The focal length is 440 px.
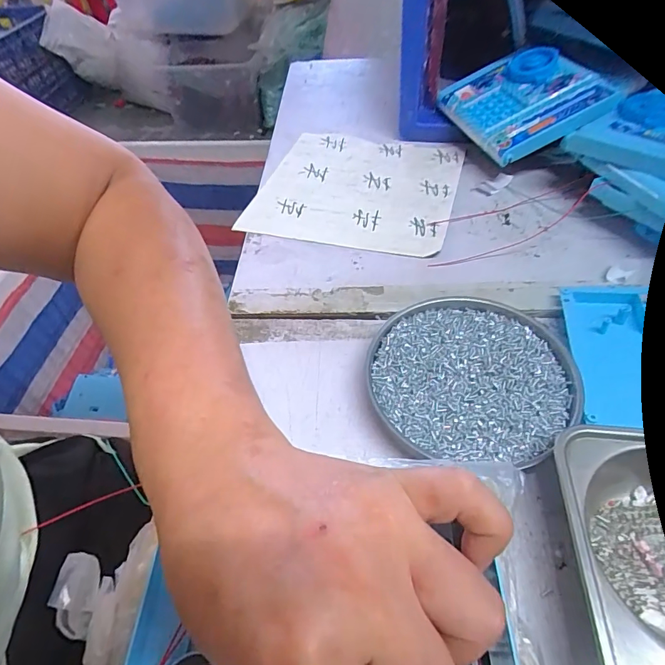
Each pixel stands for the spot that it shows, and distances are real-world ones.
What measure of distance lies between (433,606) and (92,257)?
23.7 cm

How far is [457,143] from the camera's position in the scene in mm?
541

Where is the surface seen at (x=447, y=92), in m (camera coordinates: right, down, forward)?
(0.139, -0.290, 0.532)

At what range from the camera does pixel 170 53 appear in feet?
6.682

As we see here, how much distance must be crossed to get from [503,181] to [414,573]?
17.21 inches

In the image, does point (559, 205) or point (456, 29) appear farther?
point (456, 29)

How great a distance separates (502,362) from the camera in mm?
307

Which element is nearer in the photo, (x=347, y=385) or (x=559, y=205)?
(x=347, y=385)

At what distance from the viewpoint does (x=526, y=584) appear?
9.15 inches

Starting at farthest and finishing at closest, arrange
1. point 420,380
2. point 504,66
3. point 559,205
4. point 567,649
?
point 504,66 → point 559,205 → point 420,380 → point 567,649

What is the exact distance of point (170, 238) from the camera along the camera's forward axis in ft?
0.846

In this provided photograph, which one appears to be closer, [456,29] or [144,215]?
[144,215]

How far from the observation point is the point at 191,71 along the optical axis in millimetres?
1814

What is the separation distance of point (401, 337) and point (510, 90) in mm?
344

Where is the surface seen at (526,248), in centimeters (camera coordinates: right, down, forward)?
(17.5, -7.6, 39.6)

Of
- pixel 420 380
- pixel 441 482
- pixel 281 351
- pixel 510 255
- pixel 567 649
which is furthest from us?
pixel 510 255

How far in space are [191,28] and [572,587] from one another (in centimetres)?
227.2

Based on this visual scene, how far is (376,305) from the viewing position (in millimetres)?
365

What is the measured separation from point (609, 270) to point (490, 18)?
44.1 centimetres

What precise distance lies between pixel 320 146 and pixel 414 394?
381 mm

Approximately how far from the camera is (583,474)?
231 millimetres

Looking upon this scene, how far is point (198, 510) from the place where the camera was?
15.3cm

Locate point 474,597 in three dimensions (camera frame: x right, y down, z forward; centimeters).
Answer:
(4.4, 8.3, 13.7)
